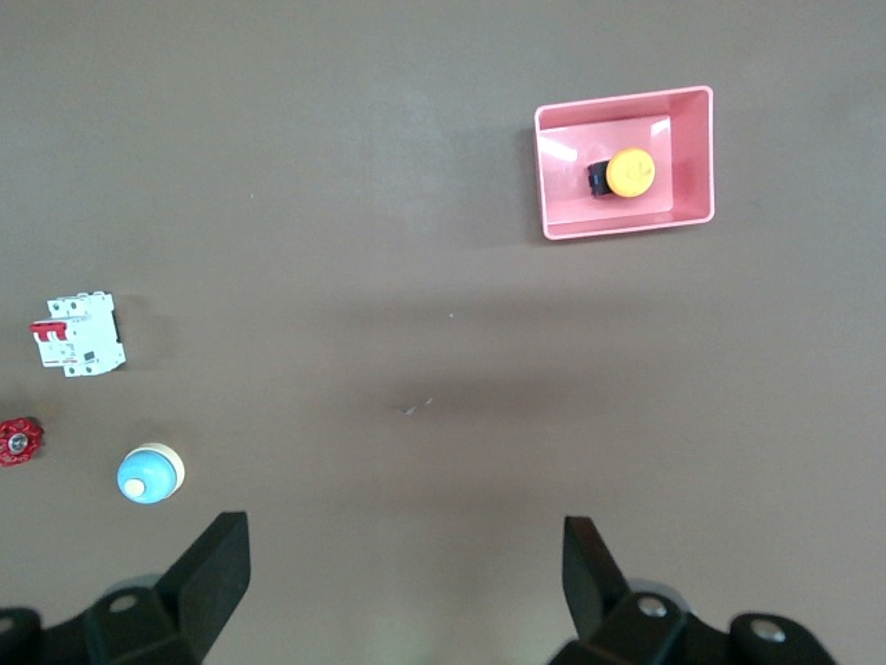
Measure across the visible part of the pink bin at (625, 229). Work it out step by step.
Real size ≈ 15.2 cm
Edge pixels: (537, 174), (713, 154)
Apparent size = √((713 − 537)² + (174 − 154)²) = 177 px
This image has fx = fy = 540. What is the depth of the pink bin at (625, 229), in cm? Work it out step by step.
Distance = focal length × real size / apparent size = 540 × 15.2 / 177 = 46.4 cm
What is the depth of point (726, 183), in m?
0.511
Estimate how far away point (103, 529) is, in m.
0.616
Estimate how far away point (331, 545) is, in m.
0.610
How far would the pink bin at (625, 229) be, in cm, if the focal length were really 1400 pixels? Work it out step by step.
Distance = focal length × real size / apparent size = 1400 × 15.2 / 177 = 120.2 cm
